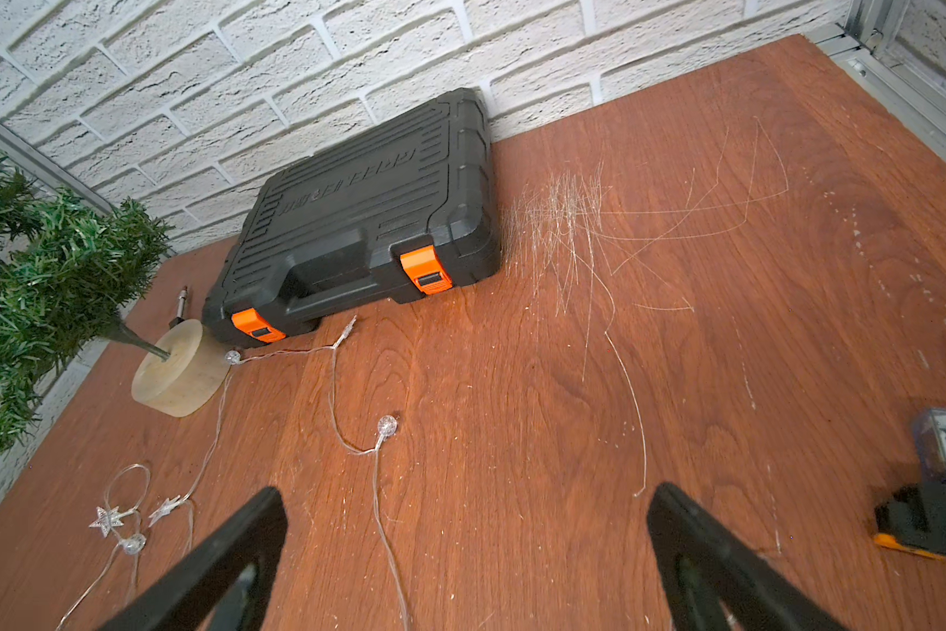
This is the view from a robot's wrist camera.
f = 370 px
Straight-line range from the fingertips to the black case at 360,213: 0.361 m.
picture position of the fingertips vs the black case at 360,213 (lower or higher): Lower.
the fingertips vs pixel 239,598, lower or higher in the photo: Higher.
